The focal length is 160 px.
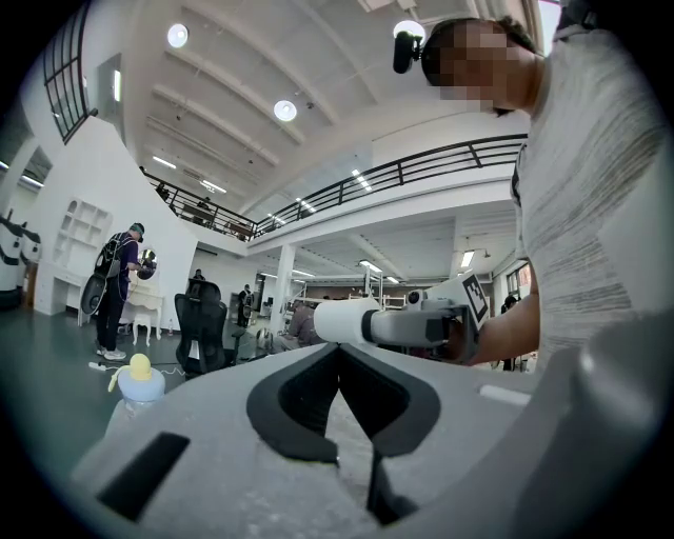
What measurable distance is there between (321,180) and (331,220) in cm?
367.6

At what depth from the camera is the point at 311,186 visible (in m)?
5.941

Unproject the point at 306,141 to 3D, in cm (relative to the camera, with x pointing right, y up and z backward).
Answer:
(-108.9, 435.4, -468.2)

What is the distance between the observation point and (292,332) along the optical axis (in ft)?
6.498

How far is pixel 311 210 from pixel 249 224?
3.268 metres

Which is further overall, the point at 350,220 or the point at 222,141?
the point at 222,141

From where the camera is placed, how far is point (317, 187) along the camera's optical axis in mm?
6010

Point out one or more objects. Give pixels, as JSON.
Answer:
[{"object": "white cylinder", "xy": [342, 321]}]

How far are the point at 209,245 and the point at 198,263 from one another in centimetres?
89.2

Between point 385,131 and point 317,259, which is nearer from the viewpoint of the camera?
point 385,131

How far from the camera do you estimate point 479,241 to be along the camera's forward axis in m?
2.821

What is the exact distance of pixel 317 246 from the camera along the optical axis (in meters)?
4.527

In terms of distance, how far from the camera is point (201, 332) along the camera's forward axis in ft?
3.426

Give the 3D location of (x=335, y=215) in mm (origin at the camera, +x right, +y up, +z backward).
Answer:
(-49, 920, -2812)

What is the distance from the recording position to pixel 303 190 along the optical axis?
607.9cm

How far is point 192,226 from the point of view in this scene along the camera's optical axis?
11.181ft

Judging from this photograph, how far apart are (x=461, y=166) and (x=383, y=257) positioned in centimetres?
308.3

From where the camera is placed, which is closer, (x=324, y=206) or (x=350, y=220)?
(x=350, y=220)
